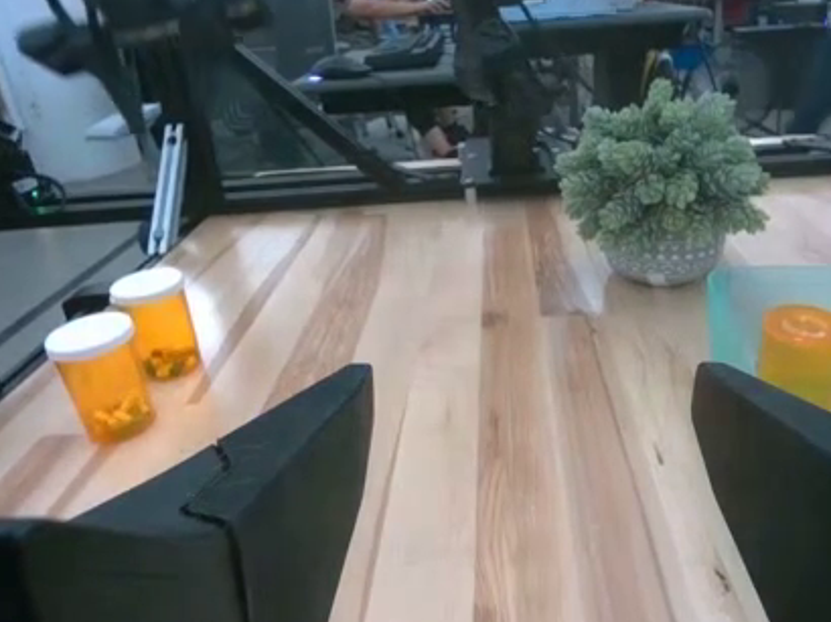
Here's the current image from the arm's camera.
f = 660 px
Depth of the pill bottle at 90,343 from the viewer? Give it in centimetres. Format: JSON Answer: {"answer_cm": 35.4}
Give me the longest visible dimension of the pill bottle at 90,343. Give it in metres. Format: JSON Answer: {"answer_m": 0.072}
